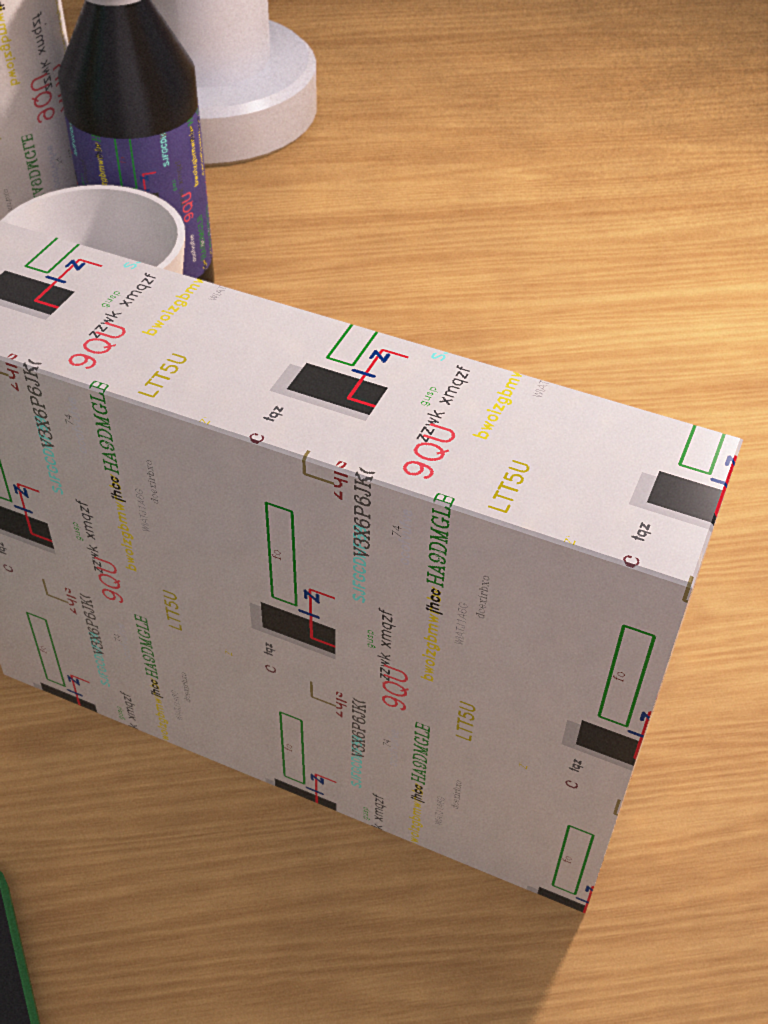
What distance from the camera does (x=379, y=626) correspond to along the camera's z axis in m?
0.319

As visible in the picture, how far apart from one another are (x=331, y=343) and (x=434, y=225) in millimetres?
346

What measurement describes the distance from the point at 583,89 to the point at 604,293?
213 mm

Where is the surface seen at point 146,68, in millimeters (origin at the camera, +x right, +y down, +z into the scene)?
(-99, -185, 500)

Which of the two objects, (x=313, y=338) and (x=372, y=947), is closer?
(x=313, y=338)

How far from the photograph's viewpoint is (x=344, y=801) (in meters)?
0.393

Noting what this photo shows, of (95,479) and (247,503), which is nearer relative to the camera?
(247,503)

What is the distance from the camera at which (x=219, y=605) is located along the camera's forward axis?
34.5 centimetres

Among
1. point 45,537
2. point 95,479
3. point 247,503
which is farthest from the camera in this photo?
point 45,537

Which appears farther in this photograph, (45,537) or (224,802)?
(224,802)

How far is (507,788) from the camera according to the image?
1.139 feet

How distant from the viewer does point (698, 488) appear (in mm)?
282

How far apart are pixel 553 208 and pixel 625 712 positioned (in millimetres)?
417

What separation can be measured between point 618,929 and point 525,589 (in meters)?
0.149

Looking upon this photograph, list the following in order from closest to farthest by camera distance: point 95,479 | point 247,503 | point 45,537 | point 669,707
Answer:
point 247,503 < point 95,479 < point 45,537 < point 669,707

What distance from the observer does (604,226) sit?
2.118ft

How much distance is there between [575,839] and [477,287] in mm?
329

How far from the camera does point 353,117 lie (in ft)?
2.360

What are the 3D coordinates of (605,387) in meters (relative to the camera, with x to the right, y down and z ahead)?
(0.102, -0.057, 0.554)

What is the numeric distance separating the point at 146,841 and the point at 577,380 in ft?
0.949

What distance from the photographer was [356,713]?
0.354m

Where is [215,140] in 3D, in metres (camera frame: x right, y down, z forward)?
(-0.093, -0.205, 0.663)

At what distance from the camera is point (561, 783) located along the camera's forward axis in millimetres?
334
